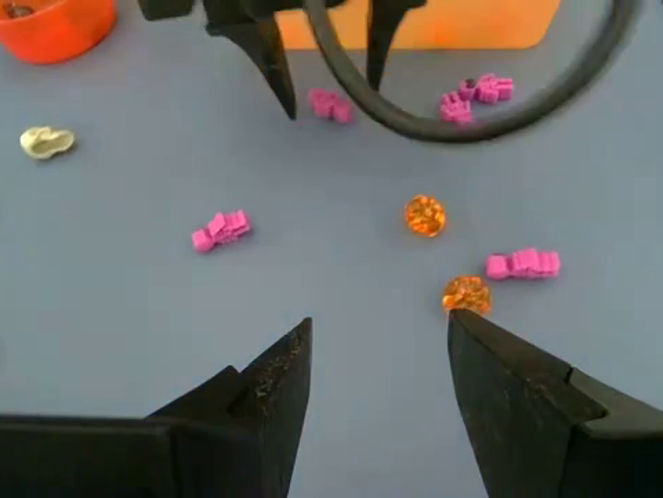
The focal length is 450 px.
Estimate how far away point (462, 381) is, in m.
0.094
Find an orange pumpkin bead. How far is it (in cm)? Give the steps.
Position in the image: (466, 293)
Edge pixels: (442, 295), (491, 295)
Size in pixels = 491 - 442 = 49 px
Real size ≈ 2.3 cm
Depth = focal length · real size / size in pixels = 450 · 2.3 / 49 = 21.1 cm
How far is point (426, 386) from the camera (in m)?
0.211
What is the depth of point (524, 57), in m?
0.315
